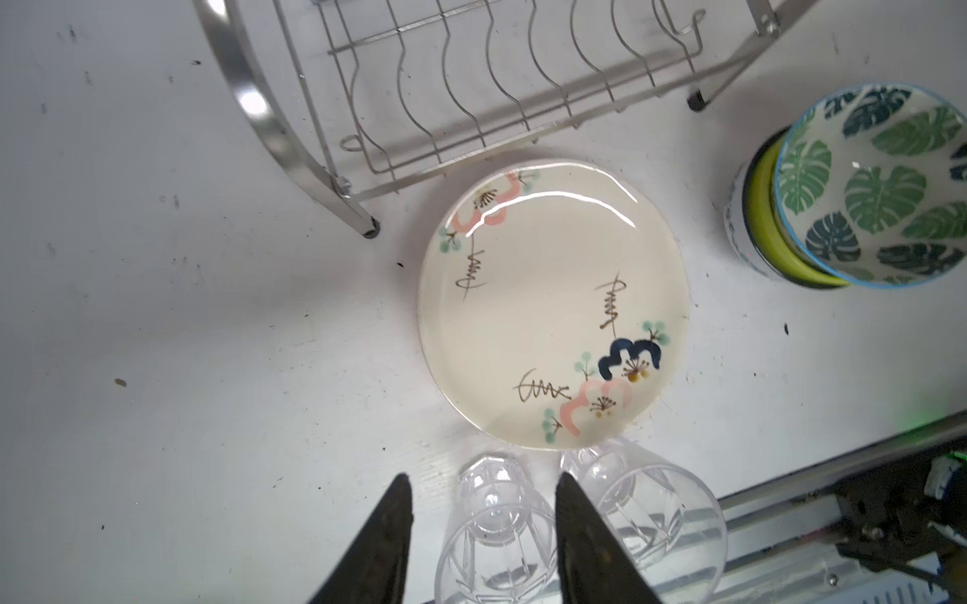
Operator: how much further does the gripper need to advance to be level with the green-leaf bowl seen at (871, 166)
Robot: 0.194 meters
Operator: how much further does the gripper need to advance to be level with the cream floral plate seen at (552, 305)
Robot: 0.169 meters
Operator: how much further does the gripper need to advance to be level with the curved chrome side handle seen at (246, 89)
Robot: 0.101 meters
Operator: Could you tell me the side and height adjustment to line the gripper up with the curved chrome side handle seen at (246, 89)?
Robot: left: 0.096 meters; up: 0.096 meters
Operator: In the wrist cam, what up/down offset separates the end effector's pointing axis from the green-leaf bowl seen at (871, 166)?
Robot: up: 0.055 meters
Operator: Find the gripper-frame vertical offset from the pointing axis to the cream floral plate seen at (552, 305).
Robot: down: 0.037 meters
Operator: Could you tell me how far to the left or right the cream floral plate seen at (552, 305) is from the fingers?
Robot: right: 0.057 meters
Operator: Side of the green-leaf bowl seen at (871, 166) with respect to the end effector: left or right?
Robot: right
